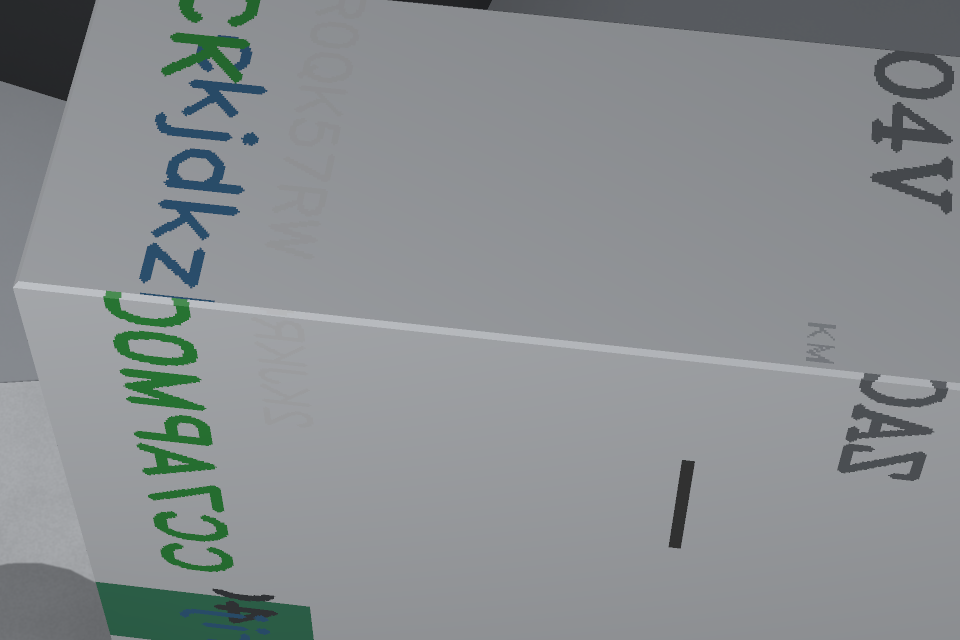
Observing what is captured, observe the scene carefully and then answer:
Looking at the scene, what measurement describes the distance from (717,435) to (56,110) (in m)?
0.265

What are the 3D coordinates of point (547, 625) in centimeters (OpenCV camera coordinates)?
(1.3, 5.7, 43.7)

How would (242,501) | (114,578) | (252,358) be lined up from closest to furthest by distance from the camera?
(252,358) → (242,501) → (114,578)

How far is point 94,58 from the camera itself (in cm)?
38.9

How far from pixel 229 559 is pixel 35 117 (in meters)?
0.191

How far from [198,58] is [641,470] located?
0.101 metres

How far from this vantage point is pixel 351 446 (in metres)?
0.391

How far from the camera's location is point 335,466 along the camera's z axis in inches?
15.64

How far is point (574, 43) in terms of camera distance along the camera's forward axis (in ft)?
1.283

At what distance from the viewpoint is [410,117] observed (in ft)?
1.253

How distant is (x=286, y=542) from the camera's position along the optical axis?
1.386ft

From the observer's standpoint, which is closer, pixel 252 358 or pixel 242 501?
pixel 252 358

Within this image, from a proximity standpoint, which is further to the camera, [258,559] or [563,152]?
[258,559]

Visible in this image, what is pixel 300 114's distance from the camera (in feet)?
1.254

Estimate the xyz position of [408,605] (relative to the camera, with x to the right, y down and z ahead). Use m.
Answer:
(-0.013, 0.054, 0.437)

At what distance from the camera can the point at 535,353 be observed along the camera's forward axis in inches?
14.19

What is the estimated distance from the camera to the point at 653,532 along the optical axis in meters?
0.402

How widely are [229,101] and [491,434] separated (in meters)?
0.070

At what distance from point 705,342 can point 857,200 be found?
0.123 feet

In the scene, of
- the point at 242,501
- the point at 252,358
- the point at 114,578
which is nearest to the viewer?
the point at 252,358

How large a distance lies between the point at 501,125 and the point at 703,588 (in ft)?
0.311

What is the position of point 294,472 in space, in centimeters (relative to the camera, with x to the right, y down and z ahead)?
(-3.2, 2.6, 40.1)
